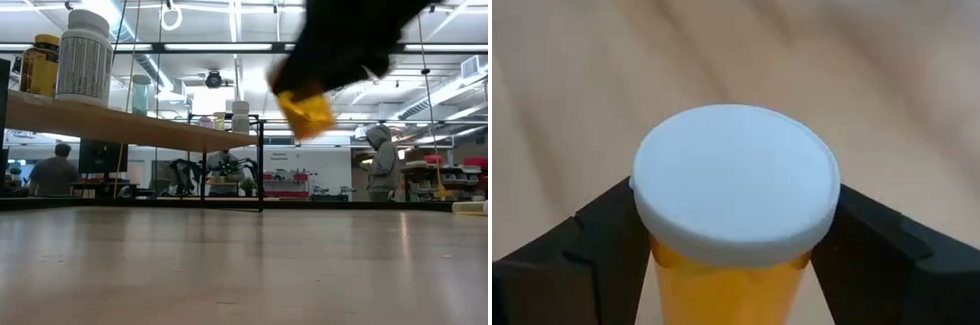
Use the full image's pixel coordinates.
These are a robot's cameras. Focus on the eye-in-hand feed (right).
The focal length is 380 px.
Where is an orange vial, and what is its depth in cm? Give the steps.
Location: (735, 218)
Endpoints: (639, 214), (834, 214)
Size in pixels = 834 - 639 = 195 px
Actual size ≈ 4.0 cm
Distance = focal length * actual size / size in pixels = 380 * 4.0 / 195 = 7.8 cm
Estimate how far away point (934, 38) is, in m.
0.327
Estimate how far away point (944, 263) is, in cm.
5.6
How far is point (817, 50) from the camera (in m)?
0.304
